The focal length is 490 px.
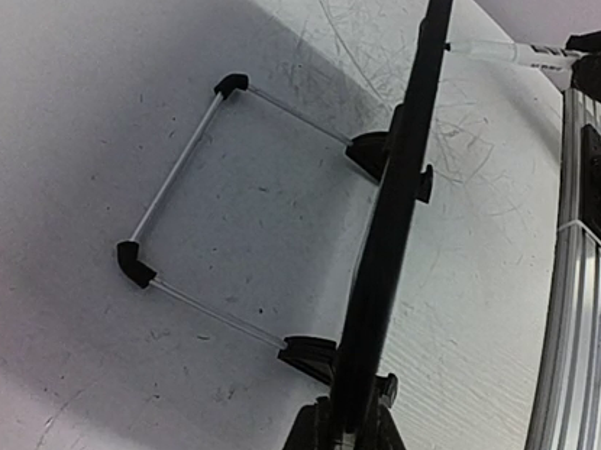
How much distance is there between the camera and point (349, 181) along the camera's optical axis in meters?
0.349

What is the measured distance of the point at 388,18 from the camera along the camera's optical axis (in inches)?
18.22

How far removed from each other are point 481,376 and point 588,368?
5.52 inches

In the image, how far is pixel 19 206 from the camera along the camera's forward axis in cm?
22.7

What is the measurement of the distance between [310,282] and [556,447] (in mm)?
249

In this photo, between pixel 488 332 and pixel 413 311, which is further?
pixel 488 332

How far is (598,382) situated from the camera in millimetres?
391

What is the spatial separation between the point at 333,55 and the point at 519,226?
0.237 meters

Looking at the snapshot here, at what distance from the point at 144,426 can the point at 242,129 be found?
192 millimetres

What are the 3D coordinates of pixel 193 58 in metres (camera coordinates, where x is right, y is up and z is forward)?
(-0.075, 0.112, 0.318)

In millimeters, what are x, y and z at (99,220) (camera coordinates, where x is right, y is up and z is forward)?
(-107, 0, 248)

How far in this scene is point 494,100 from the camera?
20.14 inches

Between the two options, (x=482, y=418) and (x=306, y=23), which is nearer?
(x=482, y=418)

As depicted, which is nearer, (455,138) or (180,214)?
(180,214)

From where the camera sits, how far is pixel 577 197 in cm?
50.1

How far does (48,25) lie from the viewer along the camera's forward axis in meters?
0.268

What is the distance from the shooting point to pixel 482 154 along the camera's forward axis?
453 millimetres
